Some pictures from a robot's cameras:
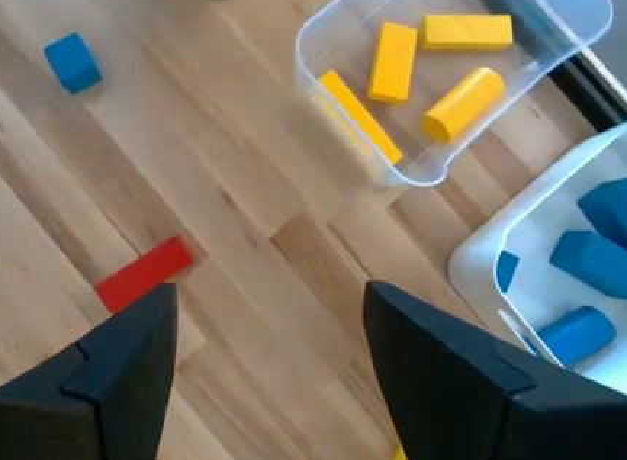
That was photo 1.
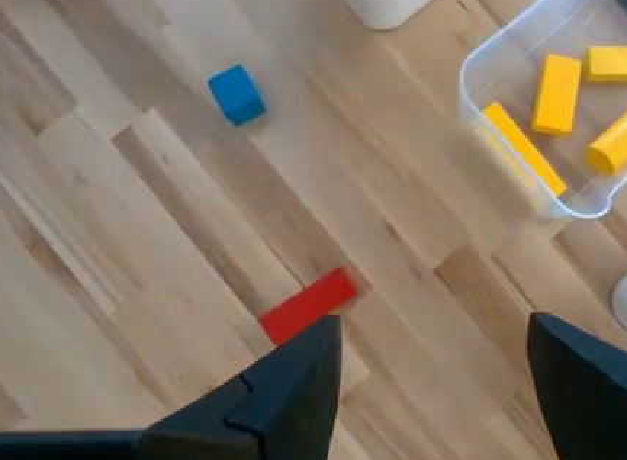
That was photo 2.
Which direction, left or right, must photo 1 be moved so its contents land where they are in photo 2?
right

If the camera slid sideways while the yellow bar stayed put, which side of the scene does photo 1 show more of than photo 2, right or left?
right

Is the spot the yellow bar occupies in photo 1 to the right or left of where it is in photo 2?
left

